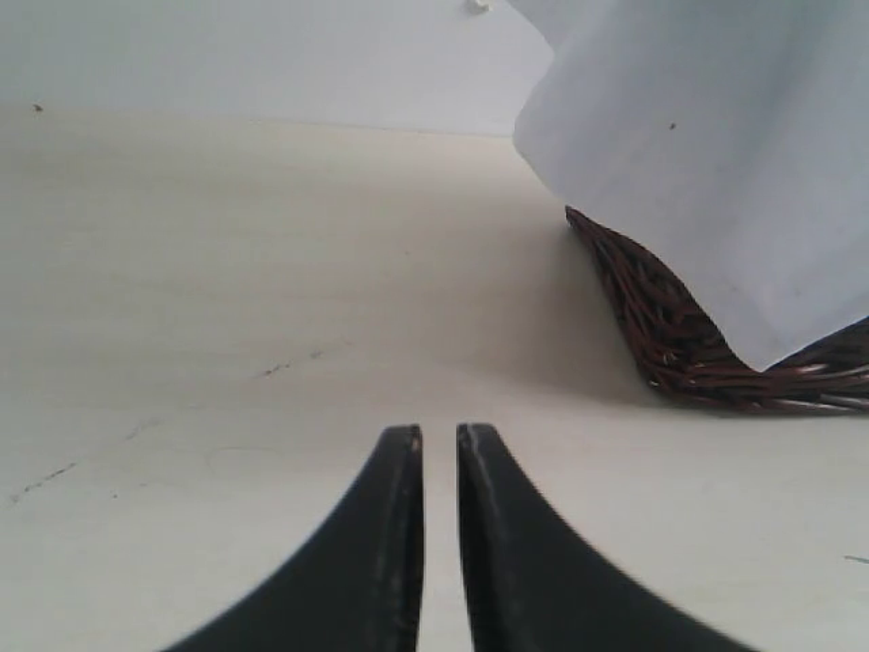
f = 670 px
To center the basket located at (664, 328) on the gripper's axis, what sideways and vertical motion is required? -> Right: 13.4 cm, down: 8.3 cm.
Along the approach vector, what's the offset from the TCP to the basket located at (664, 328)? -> 25.9 cm.
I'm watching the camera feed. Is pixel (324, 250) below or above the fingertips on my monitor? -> Above.
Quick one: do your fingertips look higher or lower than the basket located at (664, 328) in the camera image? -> Lower.
